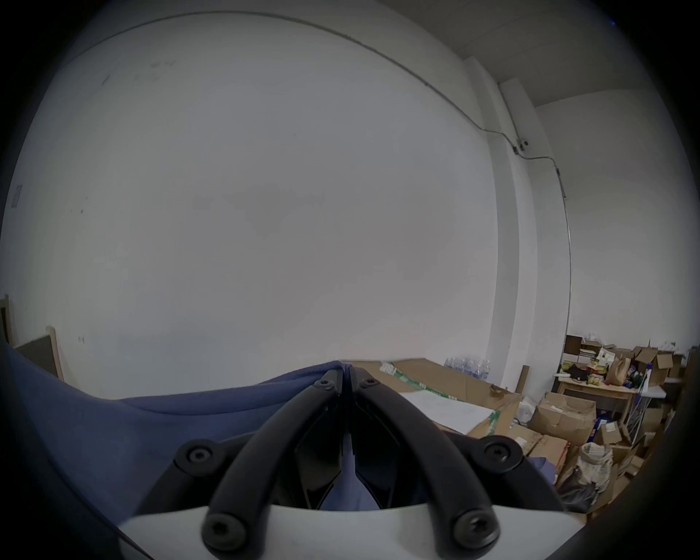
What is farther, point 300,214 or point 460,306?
point 460,306

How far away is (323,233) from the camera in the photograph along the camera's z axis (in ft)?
2.10

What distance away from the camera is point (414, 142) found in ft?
2.58

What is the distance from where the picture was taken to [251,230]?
0.55m

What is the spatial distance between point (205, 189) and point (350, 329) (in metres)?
0.65

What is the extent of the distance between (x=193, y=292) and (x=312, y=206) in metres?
0.44

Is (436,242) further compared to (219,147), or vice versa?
(436,242)

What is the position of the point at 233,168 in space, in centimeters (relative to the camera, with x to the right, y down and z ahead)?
(-34.6, -33.2, 49.3)

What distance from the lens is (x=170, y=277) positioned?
440 millimetres

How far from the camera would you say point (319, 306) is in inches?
25.62

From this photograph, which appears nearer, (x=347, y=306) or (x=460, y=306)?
(x=347, y=306)

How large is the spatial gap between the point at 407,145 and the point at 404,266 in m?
0.54

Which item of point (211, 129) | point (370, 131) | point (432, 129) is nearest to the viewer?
point (211, 129)

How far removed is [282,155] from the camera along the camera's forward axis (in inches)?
21.86

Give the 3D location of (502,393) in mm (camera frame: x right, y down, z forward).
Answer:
(592, 438, 584)

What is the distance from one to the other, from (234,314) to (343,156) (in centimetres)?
63.3

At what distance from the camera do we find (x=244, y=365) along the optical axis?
22.19 inches

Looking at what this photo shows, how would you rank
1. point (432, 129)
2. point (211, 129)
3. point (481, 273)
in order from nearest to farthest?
point (211, 129) < point (432, 129) < point (481, 273)

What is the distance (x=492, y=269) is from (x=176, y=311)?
1.61m

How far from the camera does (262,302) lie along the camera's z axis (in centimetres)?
58.2

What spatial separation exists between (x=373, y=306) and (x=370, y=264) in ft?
0.49

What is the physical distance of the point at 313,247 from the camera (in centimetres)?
62.9

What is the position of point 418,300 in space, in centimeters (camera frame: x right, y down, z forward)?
(28.9, 8.6, 84.7)
